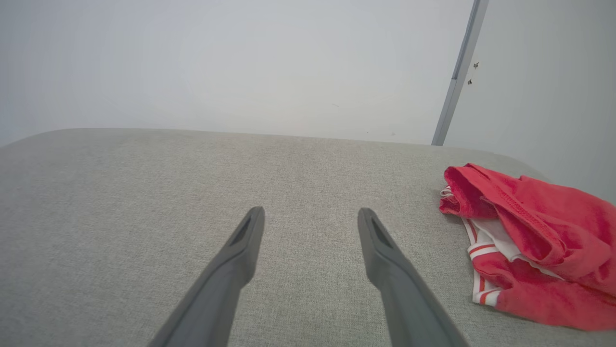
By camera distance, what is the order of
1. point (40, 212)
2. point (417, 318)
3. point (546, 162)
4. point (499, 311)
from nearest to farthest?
point (417, 318) < point (499, 311) < point (40, 212) < point (546, 162)

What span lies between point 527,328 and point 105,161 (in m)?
0.548

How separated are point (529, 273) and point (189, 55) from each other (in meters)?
0.714

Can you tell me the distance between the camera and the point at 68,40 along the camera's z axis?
581 mm

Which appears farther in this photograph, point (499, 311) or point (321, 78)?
point (321, 78)

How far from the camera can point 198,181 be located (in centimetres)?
31.1

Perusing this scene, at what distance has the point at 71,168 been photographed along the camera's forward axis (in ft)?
1.174

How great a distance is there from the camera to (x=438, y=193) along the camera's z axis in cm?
29.7

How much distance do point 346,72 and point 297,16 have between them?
6.34 inches

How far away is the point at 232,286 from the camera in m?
0.074

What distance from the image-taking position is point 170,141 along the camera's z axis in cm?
43.4

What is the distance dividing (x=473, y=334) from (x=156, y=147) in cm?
48.8

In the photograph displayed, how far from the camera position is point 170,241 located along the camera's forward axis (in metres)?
0.233

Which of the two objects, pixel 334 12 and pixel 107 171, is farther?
pixel 334 12

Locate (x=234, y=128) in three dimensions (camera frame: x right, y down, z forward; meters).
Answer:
(-0.204, -0.125, 0.661)

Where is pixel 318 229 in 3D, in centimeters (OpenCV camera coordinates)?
(1.2, 5.7, 24.2)

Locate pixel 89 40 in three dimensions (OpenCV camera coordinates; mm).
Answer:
(-557, -340, 577)

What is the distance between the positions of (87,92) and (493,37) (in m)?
1.071

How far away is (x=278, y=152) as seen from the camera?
38.3cm

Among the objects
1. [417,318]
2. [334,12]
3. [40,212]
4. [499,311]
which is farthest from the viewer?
[334,12]

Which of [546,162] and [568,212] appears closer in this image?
[568,212]

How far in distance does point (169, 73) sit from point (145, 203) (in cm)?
46.6

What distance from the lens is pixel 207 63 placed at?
1.906 feet
